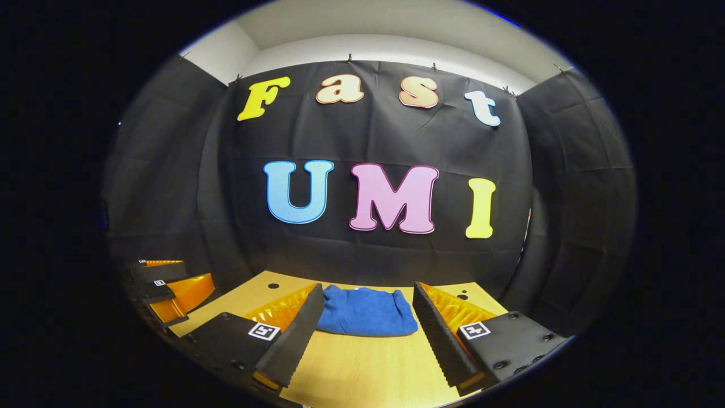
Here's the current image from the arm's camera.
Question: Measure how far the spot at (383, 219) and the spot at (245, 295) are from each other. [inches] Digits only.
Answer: 28.3

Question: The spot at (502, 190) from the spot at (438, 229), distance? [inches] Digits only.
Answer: 16.6

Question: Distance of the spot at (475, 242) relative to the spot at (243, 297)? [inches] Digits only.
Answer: 42.5

